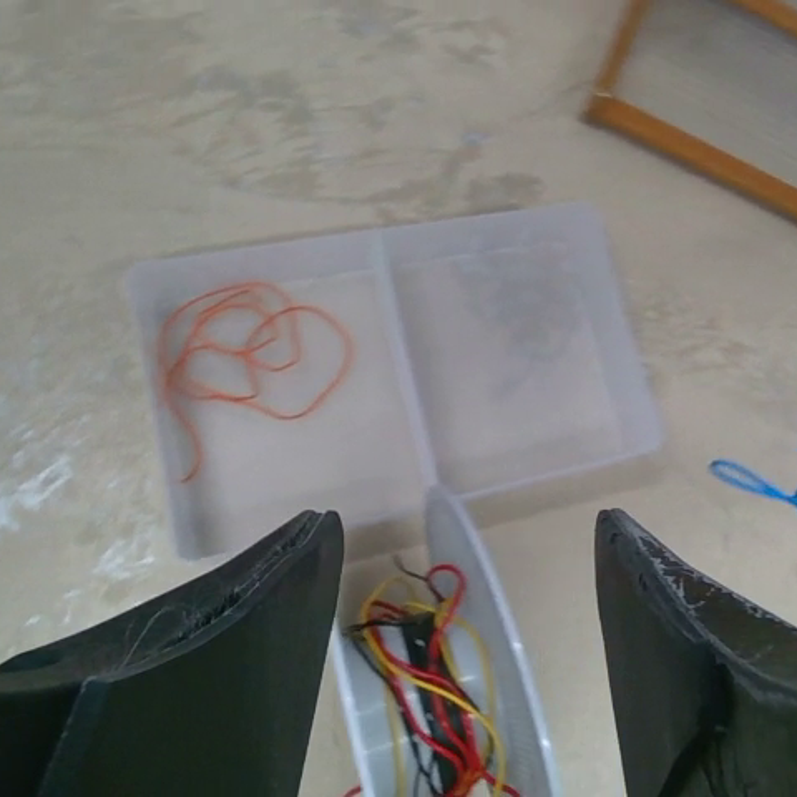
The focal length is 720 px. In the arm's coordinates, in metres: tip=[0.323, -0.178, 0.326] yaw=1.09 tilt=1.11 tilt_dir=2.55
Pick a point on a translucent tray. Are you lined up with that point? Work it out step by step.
Translucent tray: at (490, 399)
Going straight down, the gripper lands at: (380, 577)
Error right in the image ≈ 0.068 m
Error up in the image ≈ 0.118 m
Image right, in the arm's axes = (cos(yaw), sin(yaw)) = (cos(1.09), sin(1.09)) = (0.462, 0.887)
Image up, in the arm's axes = (-sin(yaw), cos(yaw)) = (-0.887, 0.462)
Move = error right × image right + error up × image up = 0.068 × (0.462, 0.887) + 0.118 × (-0.887, 0.462) = (-0.073, 0.115) m
New position = tip + move = (0.323, -0.178) + (-0.073, 0.115) = (0.250, -0.063) m
Distance to move = √((-0.073)² + 0.115²) = 0.136 m
Lined up (within 0.02 m)? 0.136 ≥ 0.02, so no
